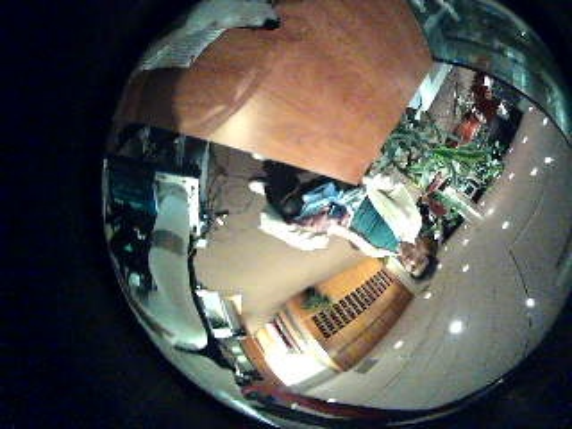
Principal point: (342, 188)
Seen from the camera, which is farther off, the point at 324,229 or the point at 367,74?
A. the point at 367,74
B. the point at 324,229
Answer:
B.
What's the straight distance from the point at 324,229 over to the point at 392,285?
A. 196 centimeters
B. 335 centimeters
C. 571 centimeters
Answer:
C.
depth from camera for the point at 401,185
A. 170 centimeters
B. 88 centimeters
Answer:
B.
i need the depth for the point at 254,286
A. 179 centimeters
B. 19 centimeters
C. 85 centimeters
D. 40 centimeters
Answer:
A.
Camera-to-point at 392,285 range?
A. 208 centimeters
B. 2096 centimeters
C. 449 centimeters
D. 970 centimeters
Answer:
C.
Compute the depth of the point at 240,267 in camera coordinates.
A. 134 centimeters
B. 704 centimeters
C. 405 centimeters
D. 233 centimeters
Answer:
A.
